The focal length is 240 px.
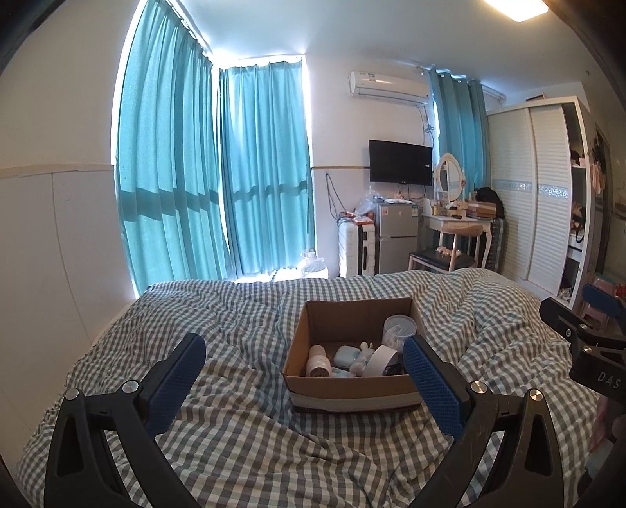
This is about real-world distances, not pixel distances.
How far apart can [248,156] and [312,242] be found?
3.738 ft

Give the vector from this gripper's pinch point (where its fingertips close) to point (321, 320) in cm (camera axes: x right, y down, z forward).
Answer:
(3.6, 7.3, 35.2)

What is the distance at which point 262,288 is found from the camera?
75.8 cm

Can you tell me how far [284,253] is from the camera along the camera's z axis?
8.548 feet

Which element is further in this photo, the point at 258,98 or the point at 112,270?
the point at 258,98

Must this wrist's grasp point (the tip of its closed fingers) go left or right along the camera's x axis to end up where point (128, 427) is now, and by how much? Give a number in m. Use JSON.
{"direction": "left", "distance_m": 0.050}

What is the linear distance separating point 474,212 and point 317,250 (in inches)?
69.77

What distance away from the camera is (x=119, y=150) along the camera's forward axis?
75.6 cm

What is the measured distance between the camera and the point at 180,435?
0.216m

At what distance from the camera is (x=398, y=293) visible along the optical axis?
64.3 centimetres

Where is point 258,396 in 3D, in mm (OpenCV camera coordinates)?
(-74, 208, 345)

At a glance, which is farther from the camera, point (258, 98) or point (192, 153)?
point (258, 98)

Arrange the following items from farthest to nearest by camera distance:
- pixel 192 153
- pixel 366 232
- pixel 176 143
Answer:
pixel 366 232
pixel 192 153
pixel 176 143

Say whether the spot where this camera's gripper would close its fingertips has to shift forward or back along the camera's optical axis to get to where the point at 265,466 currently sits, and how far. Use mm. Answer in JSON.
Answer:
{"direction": "forward", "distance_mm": 71}

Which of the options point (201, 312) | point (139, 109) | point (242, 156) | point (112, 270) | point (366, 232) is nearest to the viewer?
point (201, 312)

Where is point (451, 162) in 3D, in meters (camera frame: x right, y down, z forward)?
(1.651, -1.181, 2.136)

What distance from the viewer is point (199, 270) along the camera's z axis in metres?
1.701

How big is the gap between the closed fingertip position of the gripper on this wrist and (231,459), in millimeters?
206

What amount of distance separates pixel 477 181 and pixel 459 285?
2.501m

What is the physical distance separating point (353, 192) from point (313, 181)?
420 mm

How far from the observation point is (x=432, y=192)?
2.289 metres

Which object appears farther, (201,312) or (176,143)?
(176,143)

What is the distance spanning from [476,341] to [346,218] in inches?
75.86

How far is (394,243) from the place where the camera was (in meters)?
2.087

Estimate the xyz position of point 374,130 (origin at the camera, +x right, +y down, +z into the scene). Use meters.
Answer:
(0.720, -1.411, 2.112)

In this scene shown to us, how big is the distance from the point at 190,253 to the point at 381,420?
1.581 metres

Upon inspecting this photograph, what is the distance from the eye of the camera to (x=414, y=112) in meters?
2.038
